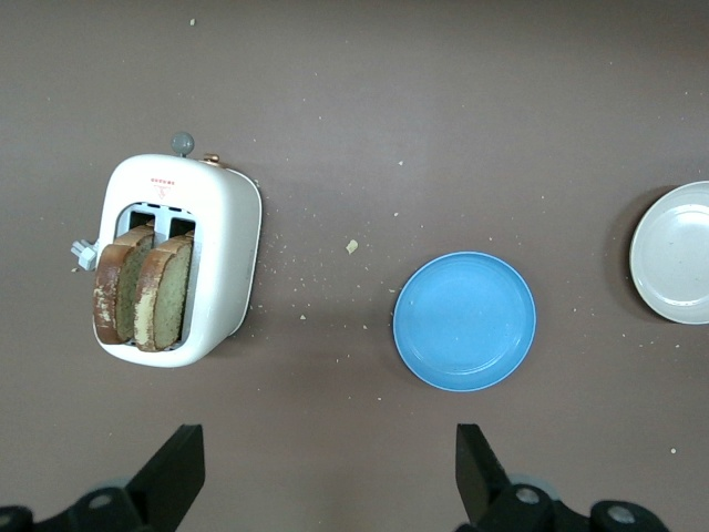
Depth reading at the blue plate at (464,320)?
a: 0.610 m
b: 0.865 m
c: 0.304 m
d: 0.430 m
a
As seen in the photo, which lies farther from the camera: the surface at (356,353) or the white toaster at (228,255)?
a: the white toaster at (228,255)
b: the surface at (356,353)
b
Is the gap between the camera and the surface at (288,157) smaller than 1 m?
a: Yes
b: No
a
